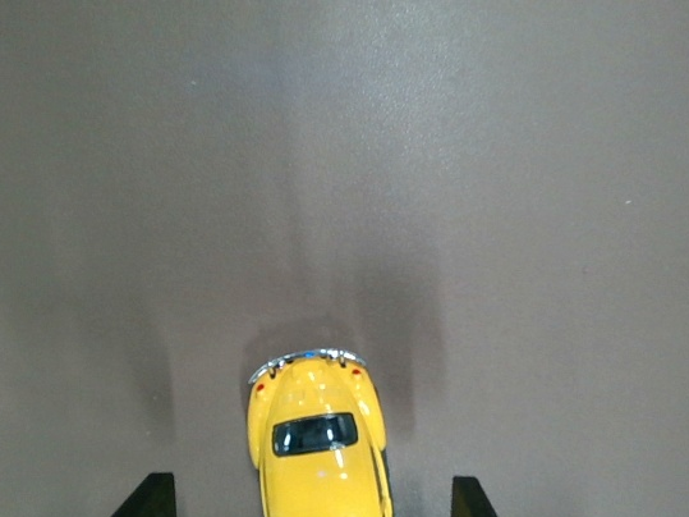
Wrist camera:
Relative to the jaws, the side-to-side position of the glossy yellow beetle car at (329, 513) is 0.4 cm right.
